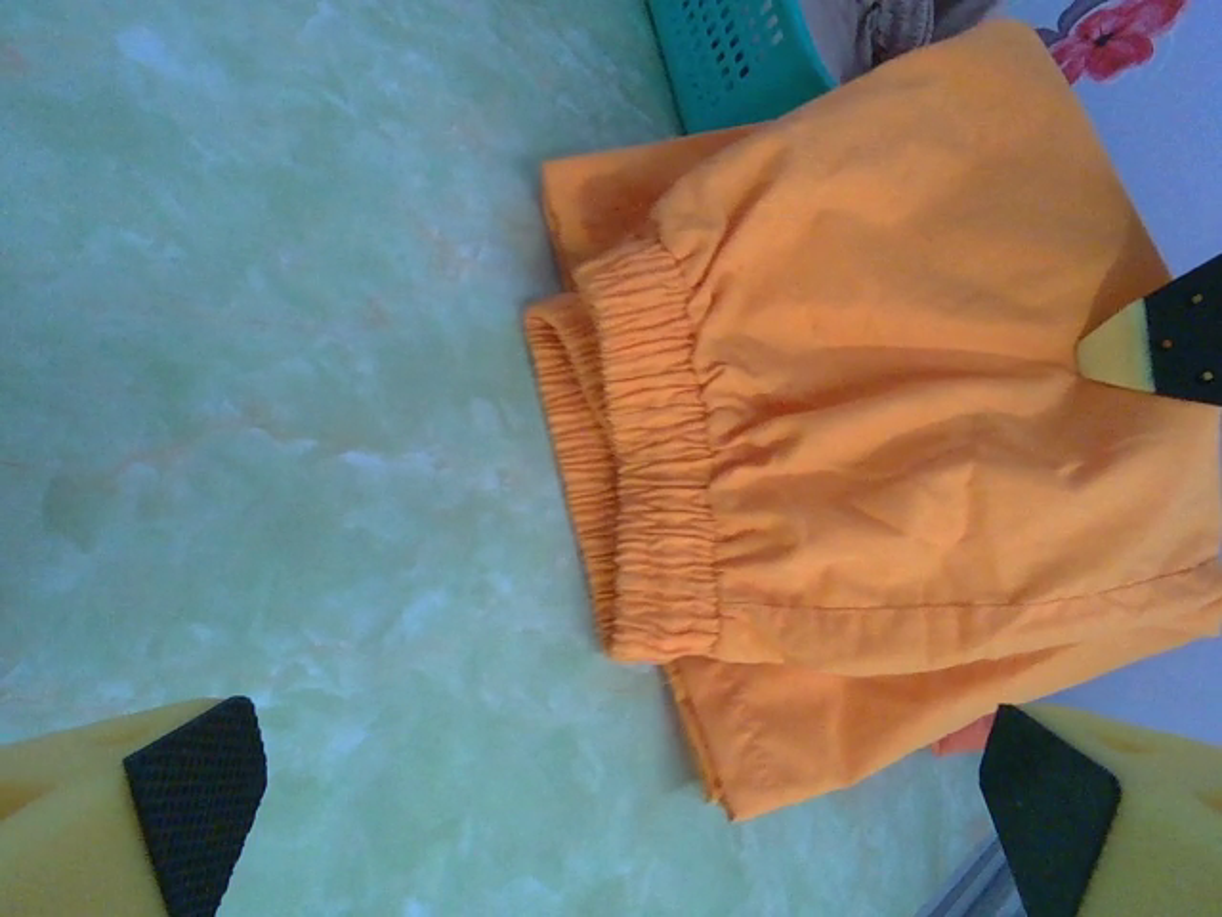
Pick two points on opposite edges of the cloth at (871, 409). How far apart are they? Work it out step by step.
Real span ≈ 26.5 cm
Edge pixels: (780, 123), (971, 721)
Apparent span = sqrt((971 - 780)^2 + (721 - 123)^2) = 628 px
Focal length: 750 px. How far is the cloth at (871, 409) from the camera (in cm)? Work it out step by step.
Distance from the camera = focal length * real span / apparent span = 750 * 26.5 / 628 = 31.6 cm
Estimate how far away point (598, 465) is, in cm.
31.6
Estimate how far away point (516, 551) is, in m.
0.288
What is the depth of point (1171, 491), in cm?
28.2
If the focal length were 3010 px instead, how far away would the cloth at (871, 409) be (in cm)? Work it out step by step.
Distance from the camera = focal length * real span / apparent span = 3010 * 26.5 / 628 = 127.0 cm
